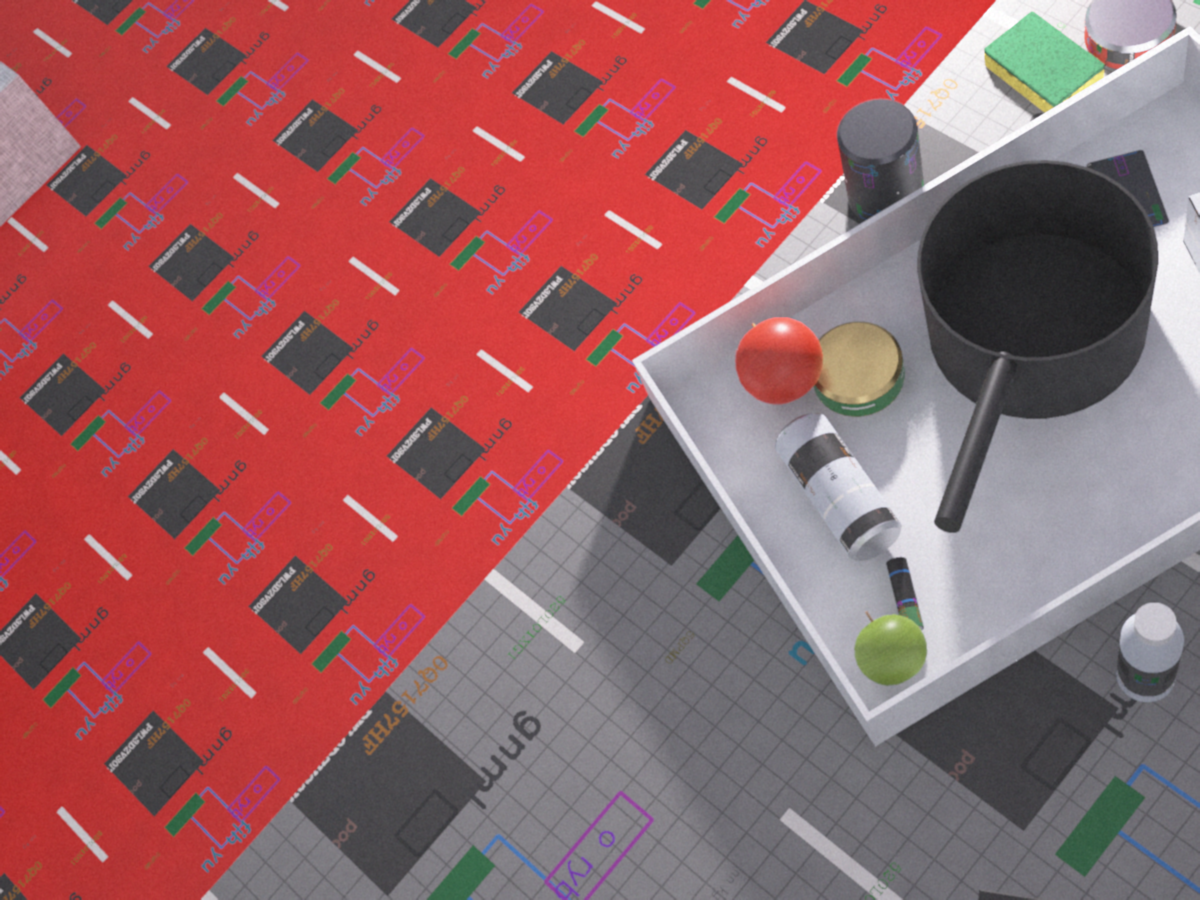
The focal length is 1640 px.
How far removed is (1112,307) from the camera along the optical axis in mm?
1482

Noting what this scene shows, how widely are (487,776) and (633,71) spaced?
1747mm

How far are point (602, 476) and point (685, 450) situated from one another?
0.283ft

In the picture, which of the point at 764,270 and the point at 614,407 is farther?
the point at 614,407

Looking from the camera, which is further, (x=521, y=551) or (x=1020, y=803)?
(x=521, y=551)

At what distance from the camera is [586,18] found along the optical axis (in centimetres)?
297.2

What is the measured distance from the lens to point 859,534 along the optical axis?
1.397m

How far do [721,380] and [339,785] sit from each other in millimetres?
513

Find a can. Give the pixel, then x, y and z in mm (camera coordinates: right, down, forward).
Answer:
(879, 155), at (254, -268, 1490)

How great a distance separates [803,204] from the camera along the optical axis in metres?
2.690

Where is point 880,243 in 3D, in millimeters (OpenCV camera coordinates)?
(263, -194, 1536)

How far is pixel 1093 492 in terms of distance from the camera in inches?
55.75

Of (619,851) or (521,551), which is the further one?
(521,551)

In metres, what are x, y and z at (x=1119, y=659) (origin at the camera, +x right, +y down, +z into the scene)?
(0.413, 0.166, 1.301)

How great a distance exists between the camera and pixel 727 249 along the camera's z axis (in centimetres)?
268.7

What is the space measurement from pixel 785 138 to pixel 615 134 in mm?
300

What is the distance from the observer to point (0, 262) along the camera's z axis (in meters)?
3.057

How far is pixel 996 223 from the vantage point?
151.3cm
